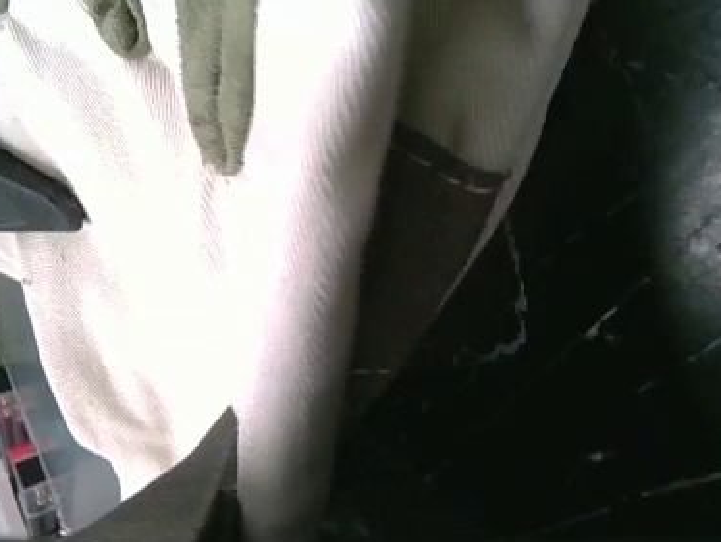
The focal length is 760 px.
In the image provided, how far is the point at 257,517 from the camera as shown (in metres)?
0.09

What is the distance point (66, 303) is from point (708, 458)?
0.15 meters

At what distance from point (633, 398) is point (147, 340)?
0.356 feet

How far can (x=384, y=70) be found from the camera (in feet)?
0.23

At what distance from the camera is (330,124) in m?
0.07

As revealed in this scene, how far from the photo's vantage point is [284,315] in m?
0.08

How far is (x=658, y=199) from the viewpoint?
8.0cm

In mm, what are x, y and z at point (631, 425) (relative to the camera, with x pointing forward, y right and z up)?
(90, 32, -18)

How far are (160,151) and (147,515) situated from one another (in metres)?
0.06

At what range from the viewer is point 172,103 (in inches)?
4.58

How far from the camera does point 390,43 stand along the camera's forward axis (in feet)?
0.23

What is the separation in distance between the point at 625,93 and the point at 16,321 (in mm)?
623

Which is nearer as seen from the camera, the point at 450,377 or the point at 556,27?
the point at 556,27

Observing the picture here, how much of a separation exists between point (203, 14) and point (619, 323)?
60mm

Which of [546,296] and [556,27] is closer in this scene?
[556,27]

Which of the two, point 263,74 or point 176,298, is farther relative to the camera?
point 176,298

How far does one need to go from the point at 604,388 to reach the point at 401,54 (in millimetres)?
47

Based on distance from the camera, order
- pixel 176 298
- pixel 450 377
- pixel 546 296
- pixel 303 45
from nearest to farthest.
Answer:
pixel 303 45 < pixel 546 296 < pixel 450 377 < pixel 176 298

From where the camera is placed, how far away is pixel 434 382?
0.399 feet

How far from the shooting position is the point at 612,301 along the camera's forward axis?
0.09m

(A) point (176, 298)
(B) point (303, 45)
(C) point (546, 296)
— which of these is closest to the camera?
(B) point (303, 45)

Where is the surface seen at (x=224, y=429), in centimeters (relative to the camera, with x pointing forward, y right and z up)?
(11.8, -2.2, -2.5)

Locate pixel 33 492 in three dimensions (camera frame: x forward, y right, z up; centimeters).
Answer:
(75.2, -34.1, -23.1)
